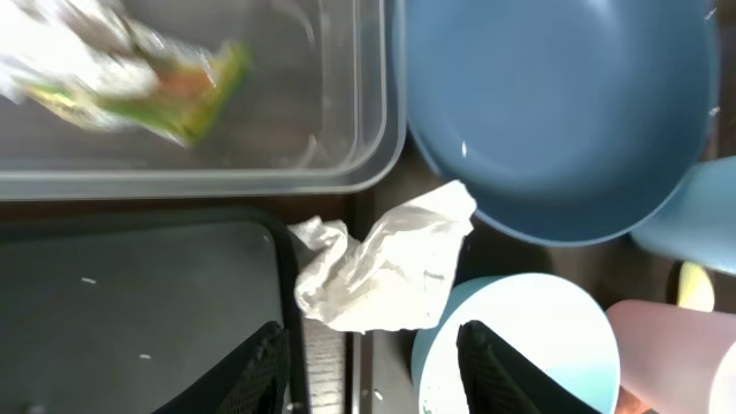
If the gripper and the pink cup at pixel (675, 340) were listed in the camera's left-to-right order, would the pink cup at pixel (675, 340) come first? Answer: no
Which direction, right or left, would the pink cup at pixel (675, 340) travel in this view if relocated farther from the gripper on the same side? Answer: right
